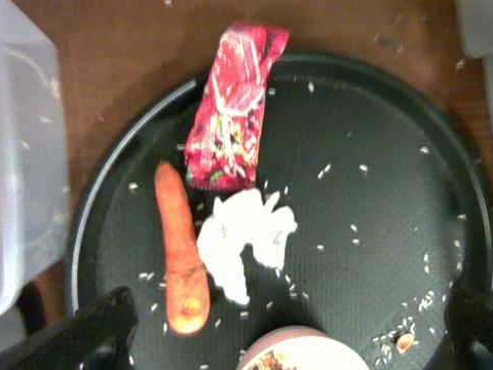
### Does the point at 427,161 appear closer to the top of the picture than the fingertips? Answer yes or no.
Yes.

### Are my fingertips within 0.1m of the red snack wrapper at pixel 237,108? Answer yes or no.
no

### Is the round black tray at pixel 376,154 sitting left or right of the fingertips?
The round black tray at pixel 376,154? right.

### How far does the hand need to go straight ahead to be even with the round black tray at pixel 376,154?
Estimated 21.4cm.

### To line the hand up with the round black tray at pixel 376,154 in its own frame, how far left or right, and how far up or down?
Shift 7.5cm to the right and 3.5cm down.

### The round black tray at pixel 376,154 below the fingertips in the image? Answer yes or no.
No.

